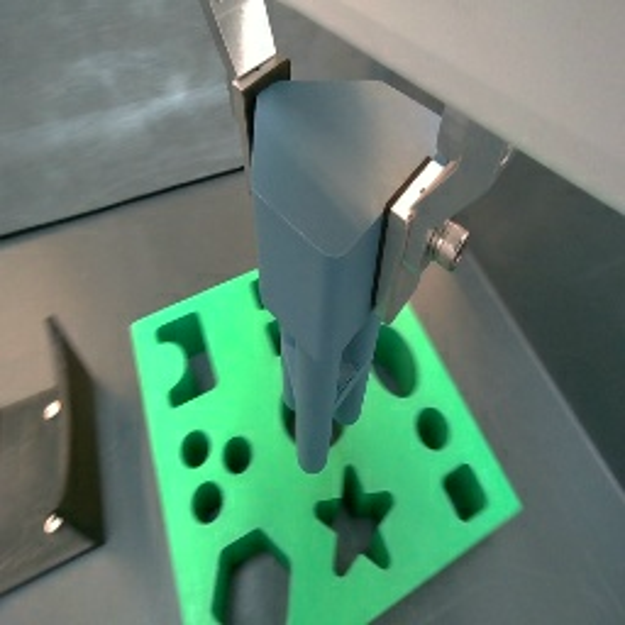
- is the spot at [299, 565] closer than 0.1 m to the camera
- nope
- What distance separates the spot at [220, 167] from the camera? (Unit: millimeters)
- 484 mm
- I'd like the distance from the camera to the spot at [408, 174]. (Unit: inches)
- 5 in
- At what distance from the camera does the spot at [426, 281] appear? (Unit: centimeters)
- 42 cm
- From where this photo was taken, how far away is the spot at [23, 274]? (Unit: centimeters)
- 41 cm
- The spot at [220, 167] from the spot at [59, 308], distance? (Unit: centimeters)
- 22 cm
